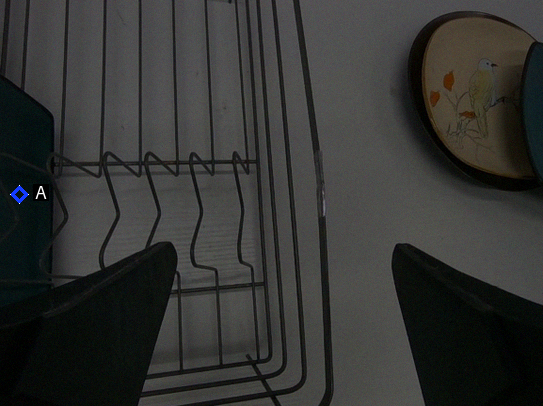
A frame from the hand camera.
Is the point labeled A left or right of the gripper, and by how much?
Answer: 0.187 m to the left.
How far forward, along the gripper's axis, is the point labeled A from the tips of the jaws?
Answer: ~0.084 m.
